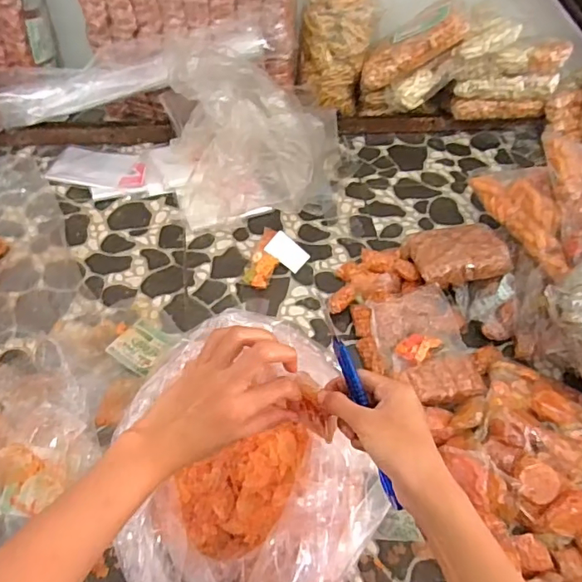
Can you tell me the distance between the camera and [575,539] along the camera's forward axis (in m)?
0.686

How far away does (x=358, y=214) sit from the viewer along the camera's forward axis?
108.6cm

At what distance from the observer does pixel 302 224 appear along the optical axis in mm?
1051

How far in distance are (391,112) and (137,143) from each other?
603 mm

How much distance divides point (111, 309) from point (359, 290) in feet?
1.449

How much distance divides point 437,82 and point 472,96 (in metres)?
0.108

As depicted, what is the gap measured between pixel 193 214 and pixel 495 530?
73.9 cm

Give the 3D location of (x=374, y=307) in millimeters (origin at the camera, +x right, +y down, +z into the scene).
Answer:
(144, 29, 888)

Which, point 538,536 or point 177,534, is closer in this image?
point 177,534

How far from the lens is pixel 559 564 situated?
26.56 inches

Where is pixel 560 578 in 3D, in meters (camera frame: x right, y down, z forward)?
(0.337, 0.360, 0.644)

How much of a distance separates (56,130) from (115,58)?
8.12 inches

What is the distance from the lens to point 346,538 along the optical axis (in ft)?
1.946

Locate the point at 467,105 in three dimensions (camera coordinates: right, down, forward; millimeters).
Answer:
(400, -421, 1192)

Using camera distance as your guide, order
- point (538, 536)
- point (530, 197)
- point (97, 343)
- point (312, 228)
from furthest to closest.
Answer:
point (312, 228)
point (530, 197)
point (97, 343)
point (538, 536)

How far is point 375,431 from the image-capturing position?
0.365 metres

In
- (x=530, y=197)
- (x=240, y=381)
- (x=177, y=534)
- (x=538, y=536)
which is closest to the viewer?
(x=240, y=381)

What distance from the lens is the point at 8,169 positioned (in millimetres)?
1030

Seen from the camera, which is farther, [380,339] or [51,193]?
[51,193]

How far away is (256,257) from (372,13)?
58.6 cm

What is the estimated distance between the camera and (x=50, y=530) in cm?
31.0

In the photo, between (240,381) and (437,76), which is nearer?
(240,381)

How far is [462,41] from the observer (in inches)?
42.81
